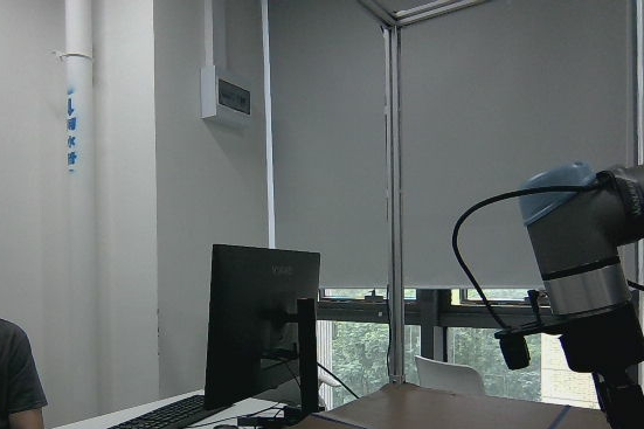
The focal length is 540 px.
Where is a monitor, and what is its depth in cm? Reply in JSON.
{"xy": [263, 289], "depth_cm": 118.3}
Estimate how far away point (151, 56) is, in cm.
235.3
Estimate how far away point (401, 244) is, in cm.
140.4
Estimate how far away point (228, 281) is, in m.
1.063
